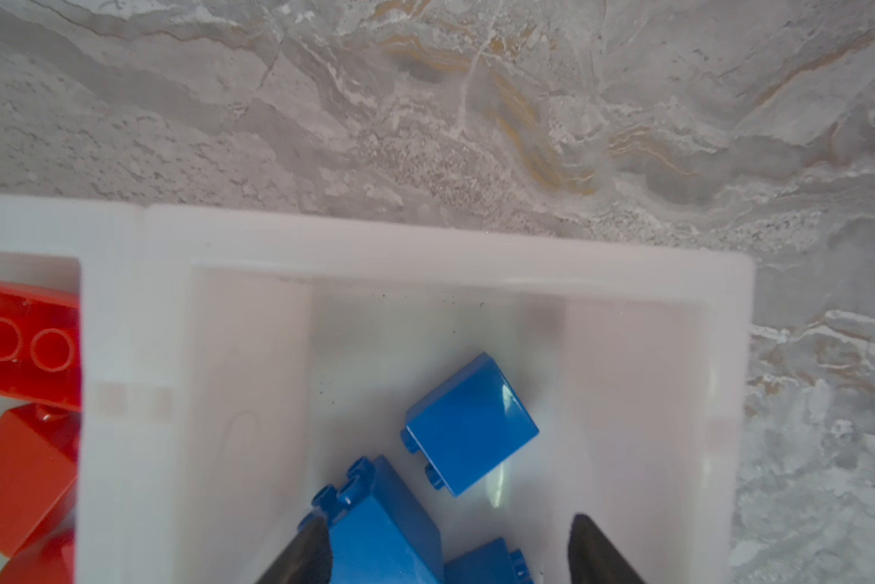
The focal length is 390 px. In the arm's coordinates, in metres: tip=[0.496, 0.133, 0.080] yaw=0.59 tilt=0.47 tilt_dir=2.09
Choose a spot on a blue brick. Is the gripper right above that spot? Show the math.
Blue brick: at (468, 423)
Where the gripper would land: (438, 473)
Gap right in the image ≈ 0.010 m
Gap up in the image ≈ 0.017 m
Image right, in the arm's axes = (cos(yaw), sin(yaw)) = (cos(0.59), sin(0.59)) = (0.831, 0.556)
Image up, in the arm's axes = (-sin(yaw), cos(yaw)) = (-0.556, 0.831)
Move = gap right × image right + gap up × image up = 0.010 × (0.831, 0.556) + 0.017 × (-0.556, 0.831) = (-0.001, 0.020) m
New position = tip + move = (0.496, 0.133) + (-0.001, 0.020) = (0.495, 0.153) m
Distance to move = √((-0.001)² + 0.020²) = 0.02002 m
Lined up (within 0.02 m)? 0.02002 ≥ 0.02, so no
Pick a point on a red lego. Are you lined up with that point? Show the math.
Red lego: at (7, 331)
Where the gripper would land: (438, 473)
Gap right in the image ≈ -0.140 m
Gap up in the image ≈ 0.048 m
Image right, in the arm's axes = (cos(yaw), sin(yaw)) = (cos(0.59), sin(0.59)) = (0.831, 0.556)
Image up, in the arm's axes = (-sin(yaw), cos(yaw)) = (-0.556, 0.831)
Move = gap right × image right + gap up × image up = -0.140 × (0.831, 0.556) + 0.048 × (-0.556, 0.831) = (-0.143, -0.038) m
New position = tip + move = (0.496, 0.133) + (-0.143, -0.038) = (0.353, 0.095) m
Distance to move = √((-0.143)² + (-0.038)²) = 0.148 m
Lined up (within 0.02 m)? 0.148 ≥ 0.02, so no
